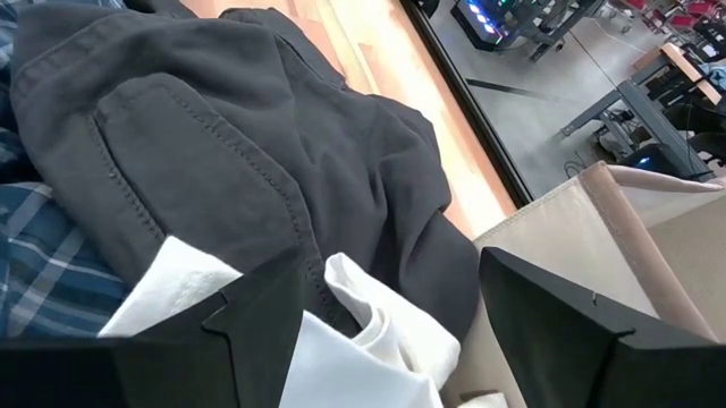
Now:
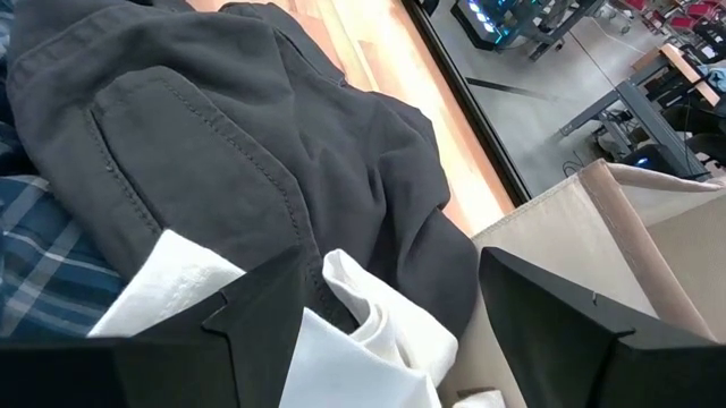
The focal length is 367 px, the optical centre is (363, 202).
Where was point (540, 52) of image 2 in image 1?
[540, 53]
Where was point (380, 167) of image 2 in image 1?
[381, 170]
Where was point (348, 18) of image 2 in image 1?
[348, 21]
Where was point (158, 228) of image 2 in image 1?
[161, 234]
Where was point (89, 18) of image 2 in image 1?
[91, 26]
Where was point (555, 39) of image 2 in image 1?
[555, 39]
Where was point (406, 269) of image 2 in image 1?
[408, 272]
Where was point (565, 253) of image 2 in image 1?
[566, 255]
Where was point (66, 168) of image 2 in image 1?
[69, 175]
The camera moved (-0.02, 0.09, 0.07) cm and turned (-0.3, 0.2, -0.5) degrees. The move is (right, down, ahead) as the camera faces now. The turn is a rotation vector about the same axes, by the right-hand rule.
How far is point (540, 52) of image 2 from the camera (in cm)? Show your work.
In image 1: (540, 53)
Lens distortion: small
With the camera's turn undone = (540, 53) rotated by (0.3, -0.2, 0.5) degrees = (540, 53)
Shift in y = 53 - 52 = 1 px, too small to triangulate
Estimated depth ≈ 315.4 cm
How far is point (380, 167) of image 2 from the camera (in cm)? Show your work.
In image 1: (381, 170)
Lens distortion: small
With the camera's turn undone = (381, 170) rotated by (0.3, -0.2, 0.5) degrees = (380, 168)
Shift in y = 168 - 167 = 1 px, too small to triangulate
Estimated depth ≈ 21.0 cm
